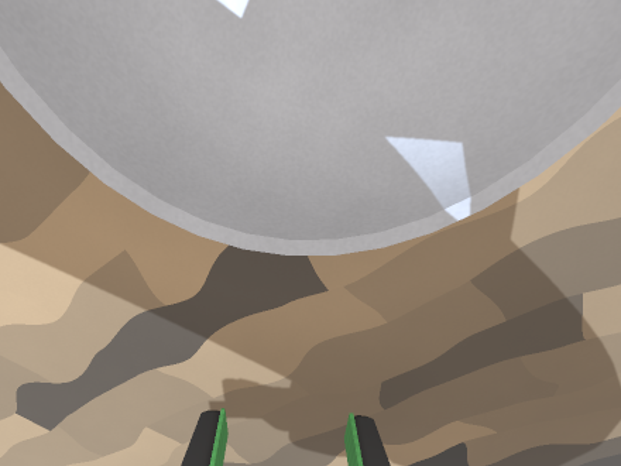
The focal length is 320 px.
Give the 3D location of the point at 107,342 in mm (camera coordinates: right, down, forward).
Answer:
(-69, 37, 98)

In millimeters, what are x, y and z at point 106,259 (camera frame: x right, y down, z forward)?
(-58, 7, 84)

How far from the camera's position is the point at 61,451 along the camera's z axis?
0.127 m

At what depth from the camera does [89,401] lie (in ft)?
0.367

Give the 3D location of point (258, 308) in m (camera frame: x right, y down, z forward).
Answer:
(-0.016, 0.023, 0.096)

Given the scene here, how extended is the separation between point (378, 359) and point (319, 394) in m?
0.028

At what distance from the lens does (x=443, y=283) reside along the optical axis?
0.095 meters

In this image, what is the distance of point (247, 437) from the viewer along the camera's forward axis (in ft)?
0.419

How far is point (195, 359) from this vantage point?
0.104 m

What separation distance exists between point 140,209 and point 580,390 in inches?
6.29

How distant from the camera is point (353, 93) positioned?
0.067 meters

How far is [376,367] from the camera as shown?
11.1 centimetres

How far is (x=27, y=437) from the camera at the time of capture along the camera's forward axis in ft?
0.398

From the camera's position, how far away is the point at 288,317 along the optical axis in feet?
0.321
